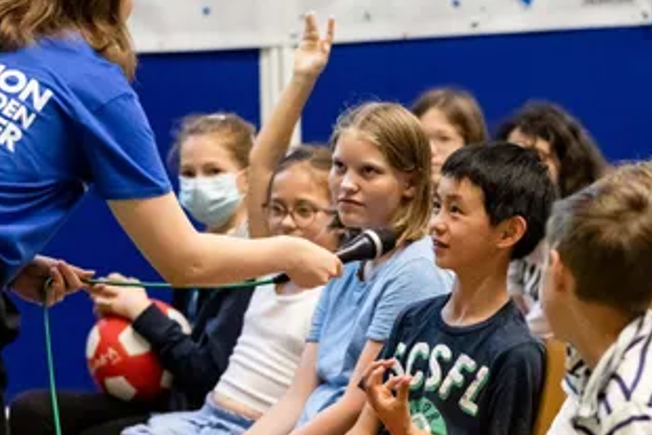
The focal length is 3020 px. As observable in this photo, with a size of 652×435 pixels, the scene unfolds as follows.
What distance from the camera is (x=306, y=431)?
5902mm

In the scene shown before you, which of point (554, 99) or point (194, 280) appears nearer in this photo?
point (194, 280)

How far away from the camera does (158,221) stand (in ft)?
14.9

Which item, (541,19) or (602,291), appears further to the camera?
(541,19)

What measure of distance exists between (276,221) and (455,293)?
122cm

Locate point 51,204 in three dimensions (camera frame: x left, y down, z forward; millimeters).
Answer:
(406, -19, 4493)

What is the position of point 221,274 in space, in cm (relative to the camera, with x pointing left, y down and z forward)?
(16, 9, 469)

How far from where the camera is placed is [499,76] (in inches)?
395

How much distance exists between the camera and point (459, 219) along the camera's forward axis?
5482 mm

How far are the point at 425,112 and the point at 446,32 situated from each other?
95.8 inches

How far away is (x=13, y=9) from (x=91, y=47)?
0.13 meters

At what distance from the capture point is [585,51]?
10.1m

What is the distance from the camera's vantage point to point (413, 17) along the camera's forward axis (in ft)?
32.5

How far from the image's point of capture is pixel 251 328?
688cm

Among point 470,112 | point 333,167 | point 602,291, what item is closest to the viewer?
point 602,291

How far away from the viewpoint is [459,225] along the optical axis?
17.9ft

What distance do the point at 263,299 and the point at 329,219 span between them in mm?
290

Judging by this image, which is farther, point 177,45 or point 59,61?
point 177,45

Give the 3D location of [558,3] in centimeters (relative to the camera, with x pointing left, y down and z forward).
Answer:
(-77, -71, 1000)

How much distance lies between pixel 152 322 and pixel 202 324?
0.15m

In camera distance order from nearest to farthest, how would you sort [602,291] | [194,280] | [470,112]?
[602,291], [194,280], [470,112]

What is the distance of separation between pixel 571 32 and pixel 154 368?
3.09m

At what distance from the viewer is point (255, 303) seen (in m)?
6.90
